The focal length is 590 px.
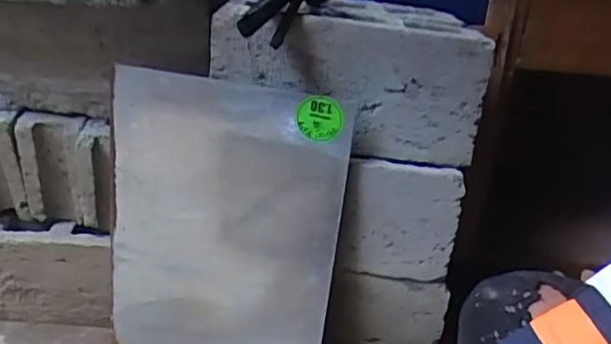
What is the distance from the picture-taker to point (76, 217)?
3.327ft

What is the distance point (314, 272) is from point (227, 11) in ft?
1.444

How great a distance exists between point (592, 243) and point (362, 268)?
0.620 meters

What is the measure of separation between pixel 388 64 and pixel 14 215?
68.3 centimetres

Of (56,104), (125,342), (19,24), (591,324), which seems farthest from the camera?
(125,342)

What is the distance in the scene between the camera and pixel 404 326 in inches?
40.54

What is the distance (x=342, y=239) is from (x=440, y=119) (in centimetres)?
24.8

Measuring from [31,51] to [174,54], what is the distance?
0.661 ft

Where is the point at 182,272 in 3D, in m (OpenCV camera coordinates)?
(-0.208, 0.169, 1.015)

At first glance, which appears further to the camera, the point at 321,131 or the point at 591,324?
the point at 321,131

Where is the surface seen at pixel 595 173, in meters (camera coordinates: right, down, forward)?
(0.638, 0.003, 1.254)

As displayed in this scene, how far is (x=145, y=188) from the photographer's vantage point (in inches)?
37.13

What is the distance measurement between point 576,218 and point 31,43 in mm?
1097

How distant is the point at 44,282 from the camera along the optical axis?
3.447 ft

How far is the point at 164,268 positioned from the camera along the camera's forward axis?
1001 millimetres

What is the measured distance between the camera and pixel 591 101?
4.000ft

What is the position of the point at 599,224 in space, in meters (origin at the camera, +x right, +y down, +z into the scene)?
(0.653, 0.116, 1.269)

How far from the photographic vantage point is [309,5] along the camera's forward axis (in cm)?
85.6

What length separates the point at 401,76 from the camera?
86.3 centimetres

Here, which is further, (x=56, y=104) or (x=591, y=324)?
(x=56, y=104)

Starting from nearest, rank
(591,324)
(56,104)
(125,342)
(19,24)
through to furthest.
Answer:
(591,324) → (19,24) → (56,104) → (125,342)

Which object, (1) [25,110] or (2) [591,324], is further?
(1) [25,110]

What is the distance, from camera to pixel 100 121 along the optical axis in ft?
3.073
